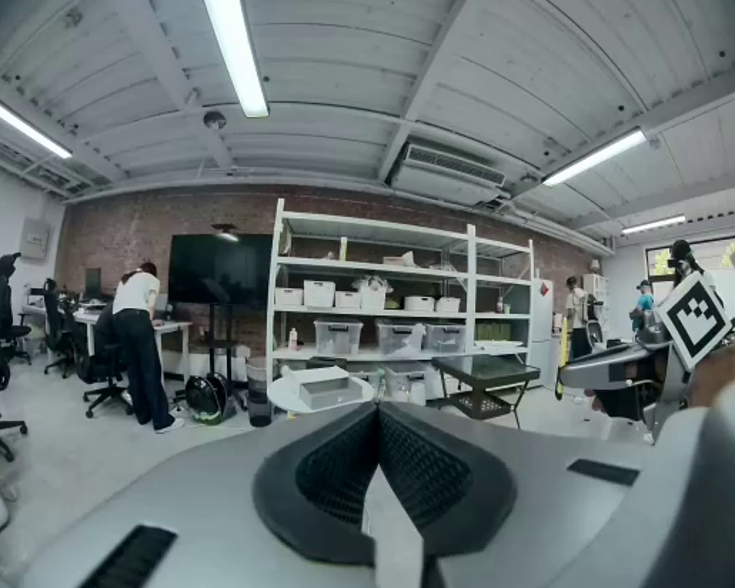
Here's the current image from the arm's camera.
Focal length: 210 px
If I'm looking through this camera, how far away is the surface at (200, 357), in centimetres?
I'd say 222.7 cm.
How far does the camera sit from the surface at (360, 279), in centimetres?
Somewhere near 218.3 cm.
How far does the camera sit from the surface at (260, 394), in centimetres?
Its depth is about 193.1 cm.
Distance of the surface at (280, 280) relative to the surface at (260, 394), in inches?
Straight line: 49.7 in.
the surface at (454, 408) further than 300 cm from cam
No.
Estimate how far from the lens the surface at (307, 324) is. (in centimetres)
247.7 cm.
